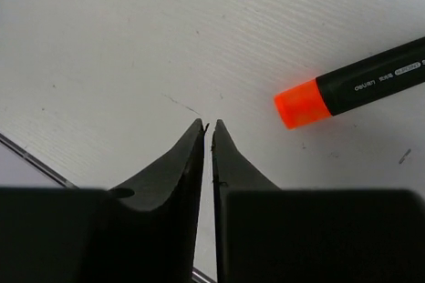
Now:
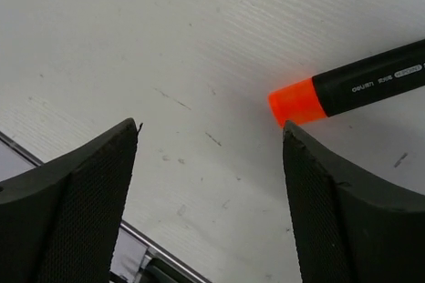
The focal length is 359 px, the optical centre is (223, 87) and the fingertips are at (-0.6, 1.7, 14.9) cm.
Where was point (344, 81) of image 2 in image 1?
[347, 80]
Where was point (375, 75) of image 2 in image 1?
[376, 74]
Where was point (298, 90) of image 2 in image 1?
[303, 91]
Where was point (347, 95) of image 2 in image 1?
[349, 93]
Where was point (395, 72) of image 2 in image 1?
[395, 70]
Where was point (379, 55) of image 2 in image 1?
[379, 54]
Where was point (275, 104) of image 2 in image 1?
[281, 105]
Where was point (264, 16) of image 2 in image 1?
[268, 22]
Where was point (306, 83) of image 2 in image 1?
[311, 84]
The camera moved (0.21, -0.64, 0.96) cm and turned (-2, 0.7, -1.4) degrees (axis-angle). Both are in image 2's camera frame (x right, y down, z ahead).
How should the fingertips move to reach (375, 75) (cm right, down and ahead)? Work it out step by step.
Match in image 1: (376, 74)
Lens distortion: small
With the camera's turn undone = (376, 74) rotated by (2, -0.7, 1.4) degrees = (372, 65)
Parallax in y = 65 - 75 = -10 px
Pixels from centre = 65 - 87 = -22 px
Depth = (focal length * move down - pixels from centre * move ahead) / parallax = (359 * (-0.64) - (-22) * 0.96) / (-10) = (-229.76 - (-21.12)) / (-10) = -208.64 / (-10) = 20.9 cm
Right of the camera = (x - centre x) * depth / focal length = (375 - 223) * 20.9 / 359 = 8.8 cm
Down from the camera = (y - centre y) * depth / focal length = (75 - 87) * 20.9 / 359 = -0.7 cm
From the fingertips = (right, down, depth) - fingertips = (8.8, -0.7, 20.9) - (-0.6, 1.7, 14.9) = (9.4, -2.4, 6.0) cm
Between the fingers? no
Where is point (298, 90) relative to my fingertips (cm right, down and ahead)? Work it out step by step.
Match in image 1: (303, 91)
Lens distortion: small
With the camera's turn undone = (303, 91) rotated by (2, -0.7, 1.4) degrees = (298, 80)
Parallax in y = 80 - 90 = -10 px
Pixels from centre = 80 - 87 = -7 px
Depth = (focal length * move down - pixels from centre * move ahead) / parallax = (359 * (-0.64) - (-7) * 0.96) / (-10) = (-229.76 - (-6.72)) / (-10) = -223.04 / (-10) = 22.3 cm
Right of the camera = (x - centre x) * depth / focal length = (298 - 223) * 22.3 / 359 = 4.7 cm
Down from the camera = (y - centre y) * depth / focal length = (90 - 87) * 22.3 / 359 = 0.2 cm
From the fingertips = (right, down, depth) - fingertips = (4.7, 0.2, 22.3) - (-0.6, 1.7, 14.9) = (5.3, -1.5, 7.4) cm
Between the fingers? no
